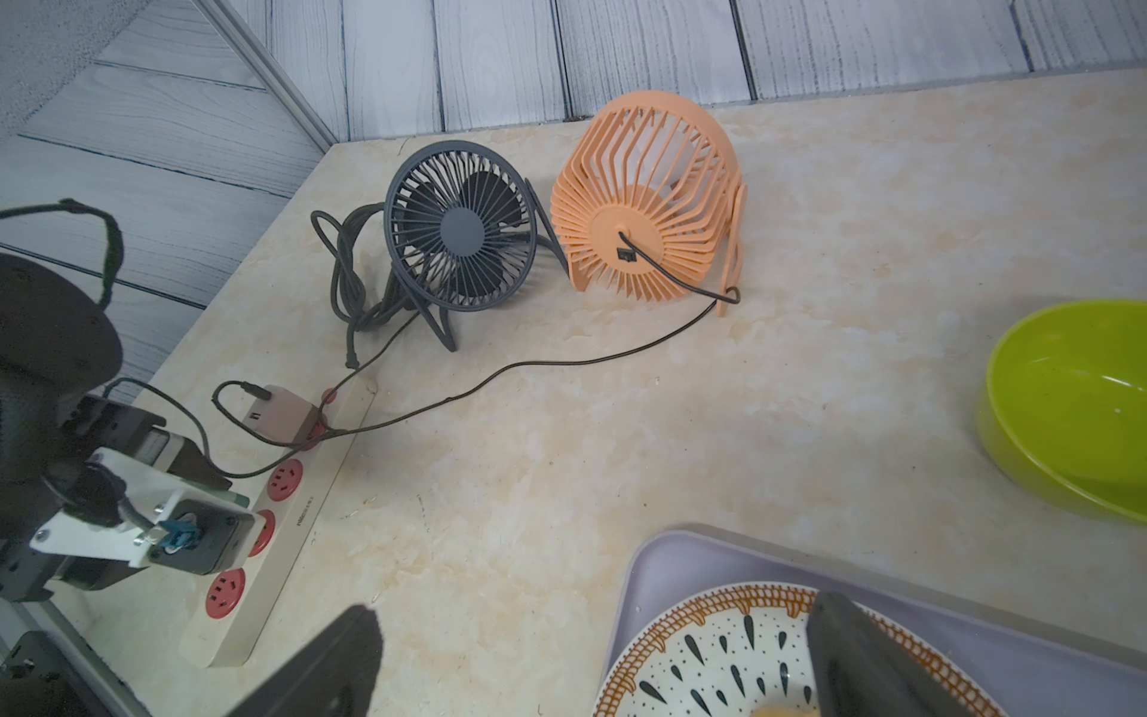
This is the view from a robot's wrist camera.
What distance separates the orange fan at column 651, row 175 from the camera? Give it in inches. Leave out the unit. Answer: 11.1
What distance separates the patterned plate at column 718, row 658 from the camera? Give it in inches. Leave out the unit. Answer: 8.5
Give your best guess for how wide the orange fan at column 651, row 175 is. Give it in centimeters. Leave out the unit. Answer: 14.4
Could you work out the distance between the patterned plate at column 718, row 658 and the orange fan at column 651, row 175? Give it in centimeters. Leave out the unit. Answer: 28.3
